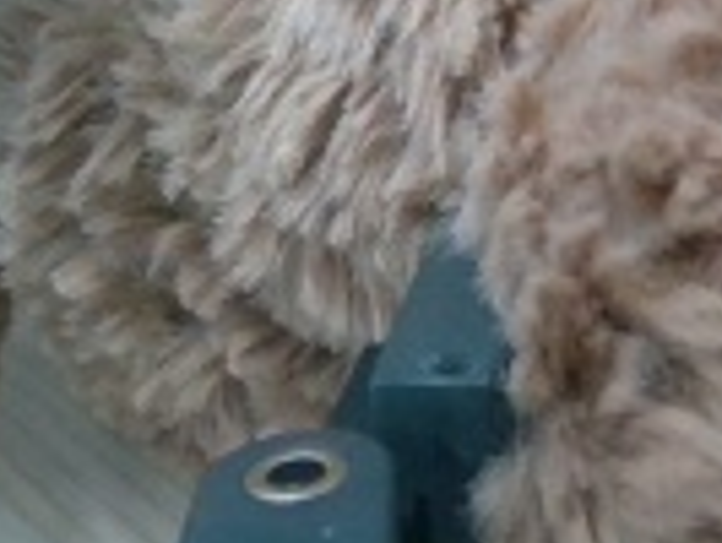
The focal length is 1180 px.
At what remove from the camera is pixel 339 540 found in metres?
0.066

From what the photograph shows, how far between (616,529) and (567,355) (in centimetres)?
1.1

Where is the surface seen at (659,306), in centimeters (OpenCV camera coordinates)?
(1.7, 0.2, 6.7)

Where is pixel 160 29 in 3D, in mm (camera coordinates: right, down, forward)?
(-20, -26, 133)

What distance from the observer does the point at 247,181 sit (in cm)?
10.6

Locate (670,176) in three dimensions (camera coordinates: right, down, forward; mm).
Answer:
(18, -6, 69)

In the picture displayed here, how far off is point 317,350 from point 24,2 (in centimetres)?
6.9

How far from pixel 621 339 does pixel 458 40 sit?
0.029m

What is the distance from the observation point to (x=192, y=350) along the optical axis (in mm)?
121

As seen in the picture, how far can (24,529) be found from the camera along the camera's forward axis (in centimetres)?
25.3

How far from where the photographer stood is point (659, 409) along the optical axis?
0.214ft

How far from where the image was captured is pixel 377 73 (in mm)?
96

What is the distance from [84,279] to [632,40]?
68 millimetres

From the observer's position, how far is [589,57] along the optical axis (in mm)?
76

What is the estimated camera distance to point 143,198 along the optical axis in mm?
120

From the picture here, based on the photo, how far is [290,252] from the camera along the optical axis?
102mm

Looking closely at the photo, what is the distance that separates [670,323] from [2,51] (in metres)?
0.110
